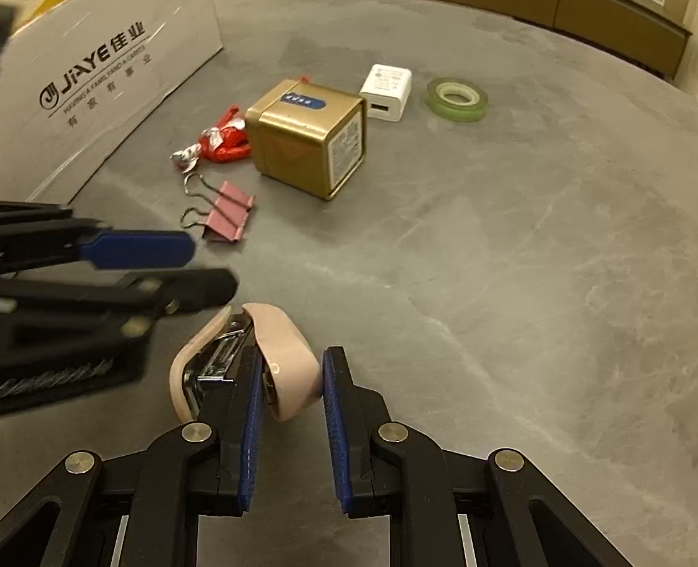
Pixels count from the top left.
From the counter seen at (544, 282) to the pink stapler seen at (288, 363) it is 146 millimetres.
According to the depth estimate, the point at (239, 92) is 276 millimetres from the camera.
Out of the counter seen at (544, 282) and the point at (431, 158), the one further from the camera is the point at (431, 158).
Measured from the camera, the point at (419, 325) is 178 millimetres away.
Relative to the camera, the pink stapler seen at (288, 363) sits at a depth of 116 millimetres.
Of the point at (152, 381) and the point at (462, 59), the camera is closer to the point at (152, 381).
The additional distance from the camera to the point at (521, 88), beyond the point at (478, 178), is 60 millimetres.
